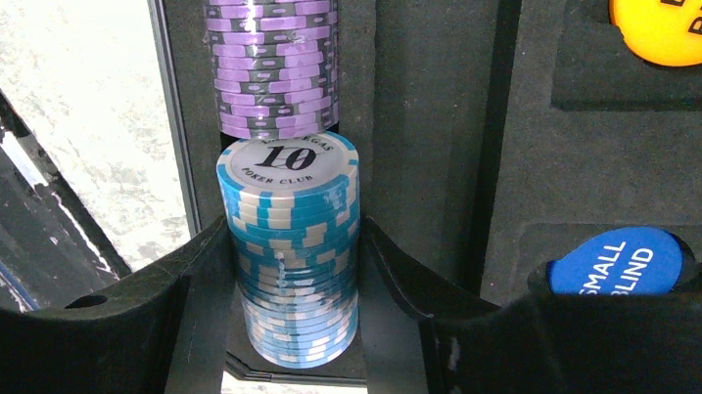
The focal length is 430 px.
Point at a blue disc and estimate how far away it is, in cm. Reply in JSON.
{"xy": [628, 261], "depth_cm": 16.6}
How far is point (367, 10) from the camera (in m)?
0.122
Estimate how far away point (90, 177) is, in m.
0.215
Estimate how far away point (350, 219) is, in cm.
11.9
